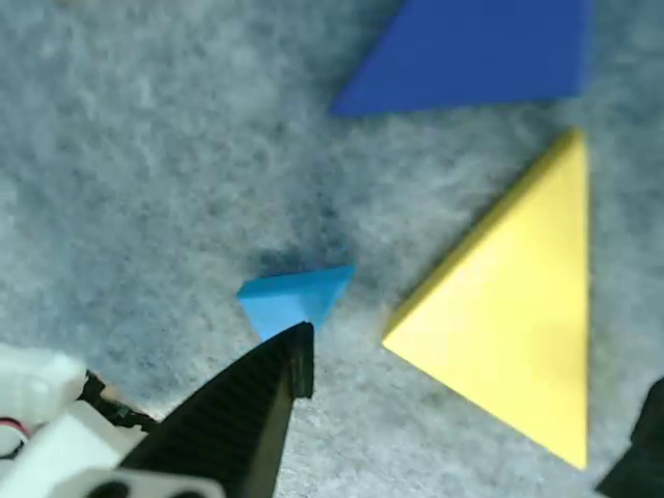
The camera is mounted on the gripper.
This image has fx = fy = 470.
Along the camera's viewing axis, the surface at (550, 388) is 5 inches out.
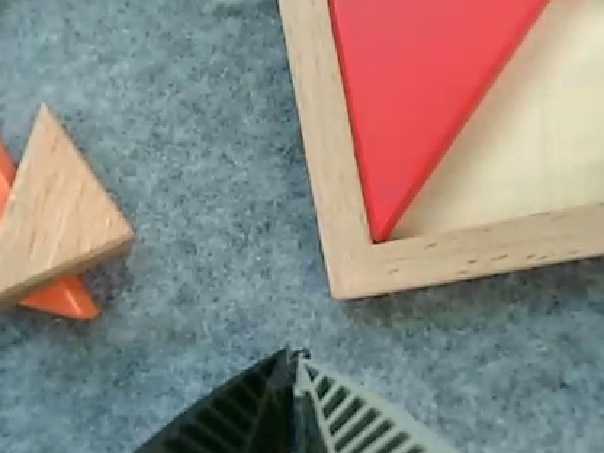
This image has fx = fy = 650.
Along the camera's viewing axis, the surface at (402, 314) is 5 inches out.
